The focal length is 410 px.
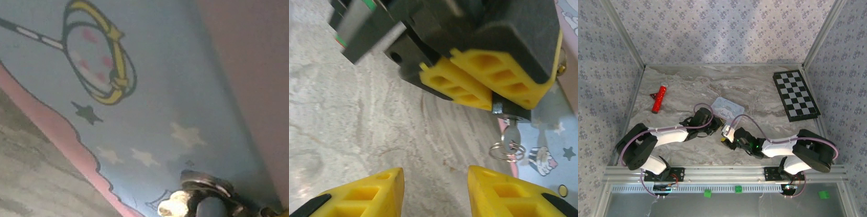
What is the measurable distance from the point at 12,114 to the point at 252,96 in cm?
7.9

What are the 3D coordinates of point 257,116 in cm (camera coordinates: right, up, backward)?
(1.6, -0.1, -5.8)

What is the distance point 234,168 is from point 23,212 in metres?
0.08

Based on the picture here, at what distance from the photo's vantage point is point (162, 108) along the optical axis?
2.61 inches

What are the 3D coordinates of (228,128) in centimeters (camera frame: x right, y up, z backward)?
(1.3, -0.3, -6.3)

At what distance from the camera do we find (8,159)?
118 mm

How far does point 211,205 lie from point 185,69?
1.21 inches

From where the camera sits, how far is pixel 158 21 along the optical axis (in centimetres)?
5.3

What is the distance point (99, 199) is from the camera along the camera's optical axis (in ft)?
0.47

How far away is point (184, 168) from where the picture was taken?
0.08 m

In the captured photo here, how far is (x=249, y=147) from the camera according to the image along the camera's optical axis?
0.06 metres

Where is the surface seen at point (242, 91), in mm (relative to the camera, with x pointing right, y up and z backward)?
(14, 2, -56)

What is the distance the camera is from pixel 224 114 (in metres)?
0.06

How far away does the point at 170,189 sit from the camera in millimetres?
87

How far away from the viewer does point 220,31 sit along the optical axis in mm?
50

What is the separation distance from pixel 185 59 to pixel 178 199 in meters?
0.04

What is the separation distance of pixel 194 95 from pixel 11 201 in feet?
0.27

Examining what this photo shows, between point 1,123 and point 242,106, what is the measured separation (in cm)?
7.7
